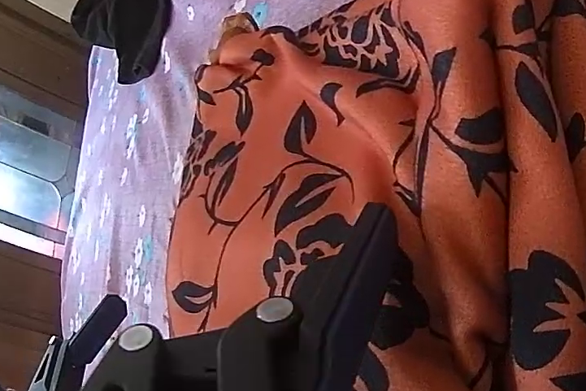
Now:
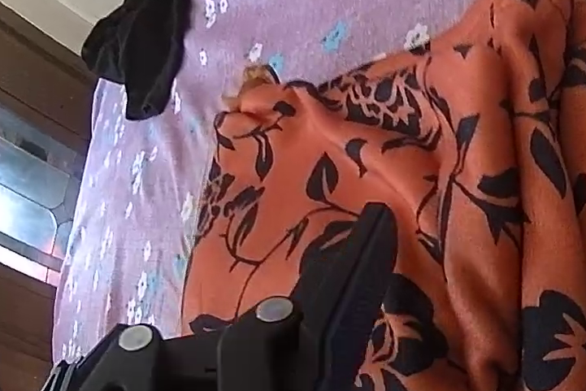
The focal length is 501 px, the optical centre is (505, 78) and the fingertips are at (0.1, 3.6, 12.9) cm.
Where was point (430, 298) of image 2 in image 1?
[408, 257]
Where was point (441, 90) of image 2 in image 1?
[415, 23]
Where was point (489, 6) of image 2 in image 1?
out of view
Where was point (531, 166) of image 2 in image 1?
[516, 105]
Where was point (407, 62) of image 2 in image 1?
out of view
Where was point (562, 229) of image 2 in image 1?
[554, 178]
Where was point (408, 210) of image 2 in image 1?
[384, 160]
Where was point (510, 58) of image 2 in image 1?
out of view
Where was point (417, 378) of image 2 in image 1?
[395, 351]
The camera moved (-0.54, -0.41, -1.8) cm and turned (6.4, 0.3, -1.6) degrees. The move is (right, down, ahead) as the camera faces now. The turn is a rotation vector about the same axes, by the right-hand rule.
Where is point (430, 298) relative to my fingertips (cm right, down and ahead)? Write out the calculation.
Match in image 1: (408, 257)
Lens distortion: significant, but it mostly cancels in the depth
With the camera's turn undone = (408, 257) rotated by (-6.4, -0.3, 1.6) degrees = (395, 320)
Disparity in x = 395 − 430 = -35 px
Pixels from centre = 395 − 505 = -110 px
Depth = (focal length × move right − pixels from centre × move ahead) ÷ disparity = (501 × (-0.54) − (-110) × (-1.8)) ÷ (-35) = (-270.54 − 198) ÷ (-35) = -468.54 ÷ (-35) = 13.4 cm
Right of the camera ≈ -2.2 cm
Down from the camera ≈ 6.4 cm
Offset = (right, down, depth) − fingertips = (-2.2, 6.4, 13.4) − (0.1, 3.6, 12.9) = (-2.3, 2.8, 0.5) cm
Would closing now pinch that exact spot? no
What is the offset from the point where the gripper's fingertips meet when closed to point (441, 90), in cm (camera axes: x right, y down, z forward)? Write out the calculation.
Match in image 1: (415, 23)
Lens distortion: small
With the camera's turn undone = (415, 23) rotated by (-6.4, -0.3, 1.6) degrees = (414, 77)
Disparity in x = 414 − 441 = -27 px
Pixels from centre = 414 − 505 = -91 px
Depth = (focal length × move right − pixels from centre × move ahead) ÷ disparity = (501 × (-0.54) − (-91) × (-1.8)) ÷ (-27) = (-270.54 − 163.8) ÷ (-27) = -434.34 ÷ (-27) = 16.1 cm
Right of the camera = (x − centre x) × depth ÷ focal length = (441 − 505) × 16.1 ÷ 501 = -2.1 cm
Down from the camera = (y − centre y) × depth ÷ focal length = (90 − 78) × 16.1 ÷ 501 = 0.4 cm
Offset = (right, down, depth) − fingertips = (-2.1, 0.4, 16.1) − (0.1, 3.6, 12.9) = (-2.2, -3.2, 3.2) cm
Would closing now pinch that exact spot? no
